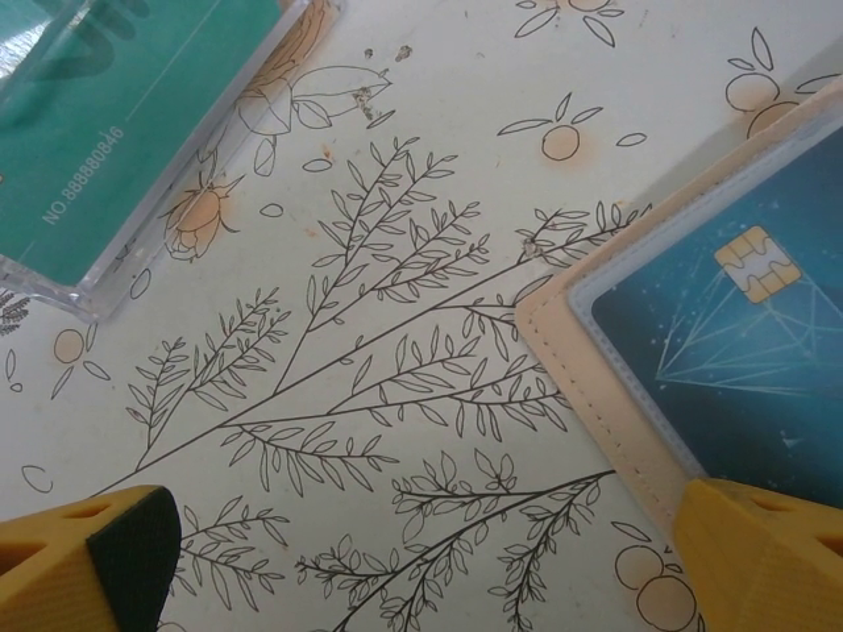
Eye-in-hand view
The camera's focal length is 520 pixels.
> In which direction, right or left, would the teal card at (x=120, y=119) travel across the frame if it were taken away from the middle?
left
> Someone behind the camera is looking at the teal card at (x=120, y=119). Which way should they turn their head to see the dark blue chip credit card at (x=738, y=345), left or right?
right
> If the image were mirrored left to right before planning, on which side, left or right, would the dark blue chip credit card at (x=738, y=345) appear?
left
